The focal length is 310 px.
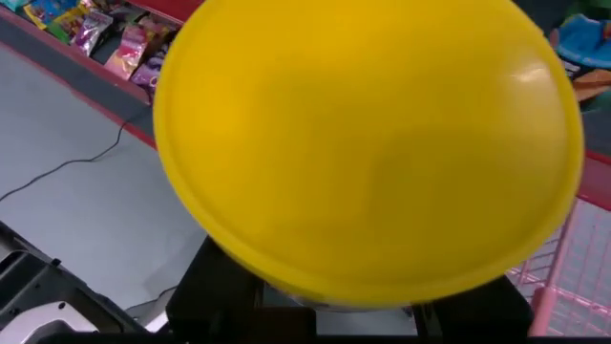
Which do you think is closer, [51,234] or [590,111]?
[590,111]

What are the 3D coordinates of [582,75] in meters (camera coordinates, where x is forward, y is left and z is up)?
(0.218, -0.192, 0.068)

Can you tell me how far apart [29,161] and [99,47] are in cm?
86.2

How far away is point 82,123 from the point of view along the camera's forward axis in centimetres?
147.9

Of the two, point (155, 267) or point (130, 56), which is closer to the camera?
point (130, 56)

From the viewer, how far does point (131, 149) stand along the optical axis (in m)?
1.40

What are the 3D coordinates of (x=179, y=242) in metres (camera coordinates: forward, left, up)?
(1.240, 0.493, -0.272)

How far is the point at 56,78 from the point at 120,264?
37.95 inches

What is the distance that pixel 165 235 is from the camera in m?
1.26

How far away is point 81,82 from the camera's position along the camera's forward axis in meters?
1.45

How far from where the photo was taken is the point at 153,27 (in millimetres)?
936

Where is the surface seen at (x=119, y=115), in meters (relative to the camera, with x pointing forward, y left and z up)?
(1.347, 0.796, 0.250)

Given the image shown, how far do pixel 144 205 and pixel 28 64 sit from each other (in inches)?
44.02

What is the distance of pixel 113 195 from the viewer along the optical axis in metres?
1.35

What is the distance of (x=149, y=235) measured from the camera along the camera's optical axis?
4.158ft

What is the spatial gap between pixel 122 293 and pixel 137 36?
92.8 centimetres

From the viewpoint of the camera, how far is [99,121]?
57.79 inches

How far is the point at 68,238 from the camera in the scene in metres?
1.31

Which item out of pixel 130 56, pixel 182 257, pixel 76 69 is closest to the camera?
pixel 130 56

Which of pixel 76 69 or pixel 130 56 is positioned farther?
pixel 76 69

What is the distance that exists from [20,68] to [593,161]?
228.7cm

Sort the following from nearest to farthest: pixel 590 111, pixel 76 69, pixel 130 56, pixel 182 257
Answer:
1. pixel 590 111
2. pixel 130 56
3. pixel 182 257
4. pixel 76 69

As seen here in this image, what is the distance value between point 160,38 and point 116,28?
182 millimetres
